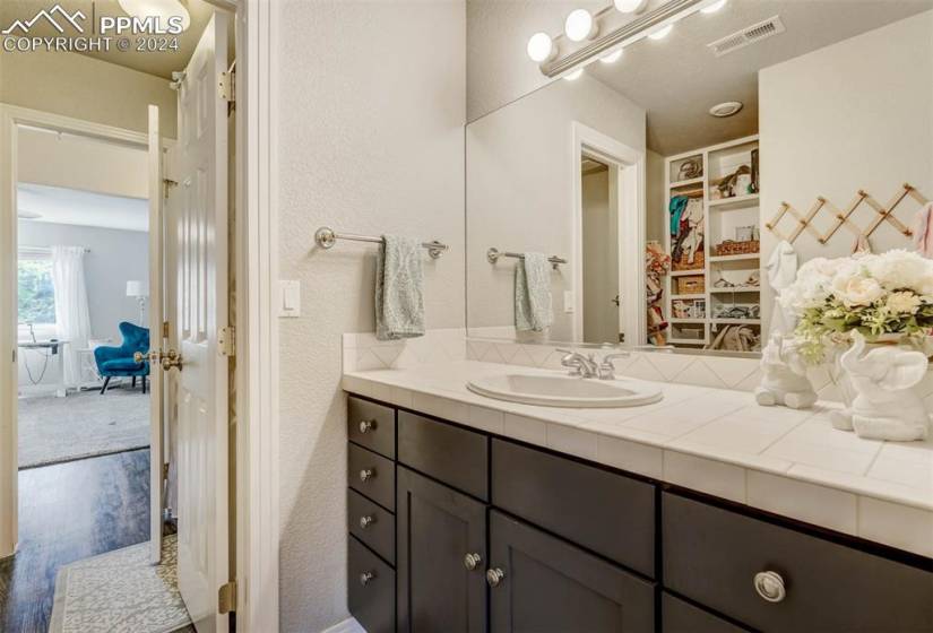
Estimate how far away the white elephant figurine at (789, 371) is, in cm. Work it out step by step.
Opposite edges: (786, 336), (786, 407)
True span: about 15.6 cm
Span in pixels = 407 - 336 = 71 px
Focal length: about 460 px
Depth = focal length * true span / span in pixels = 460 * 15.6 / 71 = 101.1 cm
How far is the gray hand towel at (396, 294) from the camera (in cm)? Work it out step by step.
Opposite edges: (397, 236), (400, 339)
True span: about 36.3 cm
Span in pixels = sqrt((400 - 397)^2 + (339 - 236)^2) = 103 px
Depth = focal length * true span / span in pixels = 460 * 36.3 / 103 = 162.1 cm
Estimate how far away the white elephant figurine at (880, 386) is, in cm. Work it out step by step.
Opposite edges: (861, 334), (861, 437)
True span: about 16.6 cm
Span in pixels = 437 - 334 = 103 px
Depth = focal length * true span / span in pixels = 460 * 16.6 / 103 = 74.1 cm
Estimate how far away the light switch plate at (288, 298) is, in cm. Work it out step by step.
Opposite edges: (289, 279), (290, 317)
True span: about 11.8 cm
Span in pixels = sqrt((290 - 289)^2 + (317 - 279)^2) = 38 px
Depth = focal length * true span / span in pixels = 460 * 11.8 / 38 = 142.8 cm
